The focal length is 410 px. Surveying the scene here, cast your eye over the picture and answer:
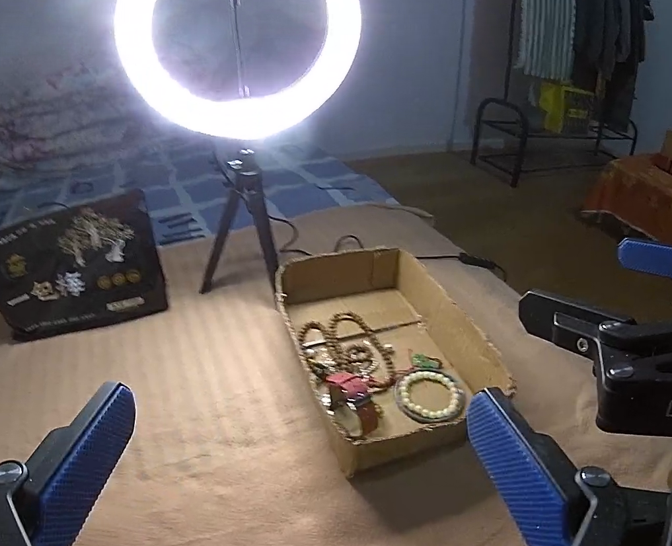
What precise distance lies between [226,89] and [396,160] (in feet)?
5.831

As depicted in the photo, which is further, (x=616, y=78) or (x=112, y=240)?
(x=616, y=78)

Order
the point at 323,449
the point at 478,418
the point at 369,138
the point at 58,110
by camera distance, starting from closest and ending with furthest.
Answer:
the point at 478,418
the point at 323,449
the point at 58,110
the point at 369,138

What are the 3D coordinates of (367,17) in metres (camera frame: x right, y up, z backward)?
(0.173, 1.199, -1.649)

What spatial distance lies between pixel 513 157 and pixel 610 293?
127.7 centimetres

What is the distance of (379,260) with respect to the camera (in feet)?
1.715

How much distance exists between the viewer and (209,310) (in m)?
0.503

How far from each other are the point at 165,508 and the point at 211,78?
419 millimetres

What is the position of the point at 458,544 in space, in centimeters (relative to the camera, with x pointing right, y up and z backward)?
(10.6, -22.0, -26.9)

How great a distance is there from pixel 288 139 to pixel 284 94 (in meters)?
0.823

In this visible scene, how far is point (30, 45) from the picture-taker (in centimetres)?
97.3

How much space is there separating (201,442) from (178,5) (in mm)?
435

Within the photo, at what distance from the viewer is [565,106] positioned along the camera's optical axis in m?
1.845

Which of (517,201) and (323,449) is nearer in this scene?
(323,449)

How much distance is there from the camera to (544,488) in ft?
0.231

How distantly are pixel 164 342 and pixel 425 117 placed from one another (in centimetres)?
200.7

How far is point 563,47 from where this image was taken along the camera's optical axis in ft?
5.536

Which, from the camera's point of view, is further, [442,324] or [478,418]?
[442,324]

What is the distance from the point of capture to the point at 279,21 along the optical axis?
14.53 inches

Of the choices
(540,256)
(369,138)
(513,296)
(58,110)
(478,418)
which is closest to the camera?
(478,418)

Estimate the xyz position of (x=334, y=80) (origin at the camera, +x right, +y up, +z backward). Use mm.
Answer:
(2, 215, -420)

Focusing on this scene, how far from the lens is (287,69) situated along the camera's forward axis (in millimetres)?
403

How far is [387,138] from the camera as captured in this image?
6.755 ft
